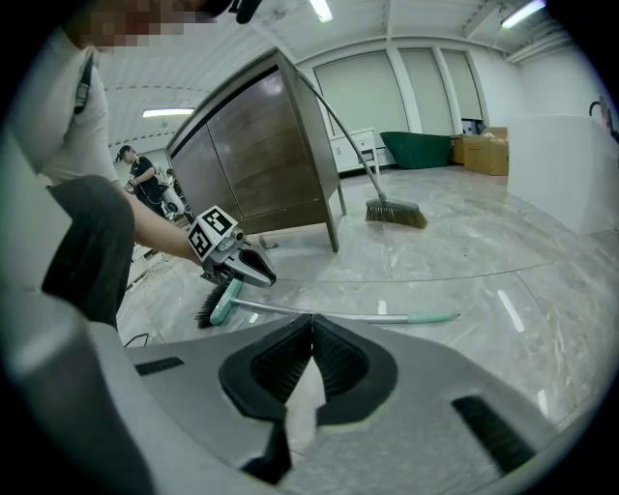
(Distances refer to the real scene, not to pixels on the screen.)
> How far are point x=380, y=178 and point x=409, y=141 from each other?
91.9 cm
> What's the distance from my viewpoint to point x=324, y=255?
59.3 cm
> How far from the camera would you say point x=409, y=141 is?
178.4 cm
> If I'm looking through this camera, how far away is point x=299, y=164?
45.0 cm
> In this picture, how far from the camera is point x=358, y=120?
244.7 cm
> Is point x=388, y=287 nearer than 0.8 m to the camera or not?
yes
